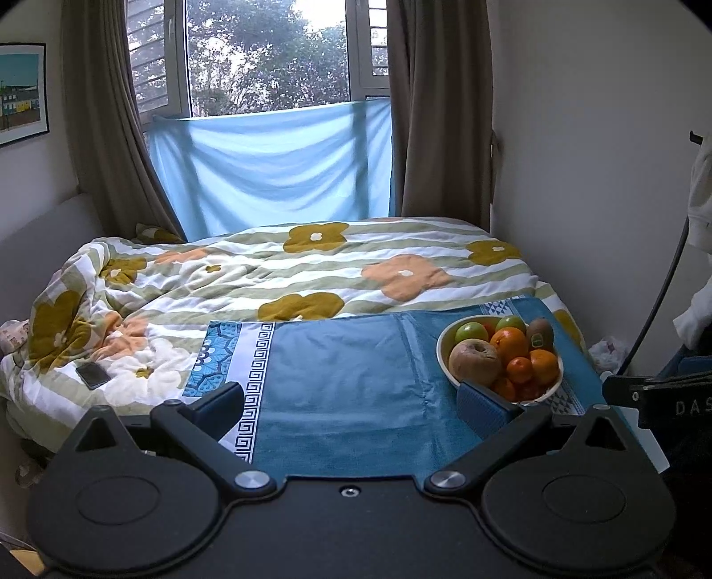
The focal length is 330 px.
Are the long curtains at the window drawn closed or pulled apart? The long curtains are pulled apart to either side of the window.
Depth reading at the cloth near [347, 383]? Measure in m. 0.472
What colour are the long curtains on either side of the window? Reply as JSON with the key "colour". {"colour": "brown"}
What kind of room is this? A bedroom
How much extra depth does the flowered quilt near [289, 272] have over point [140, 389]? Measure in m. 0.470
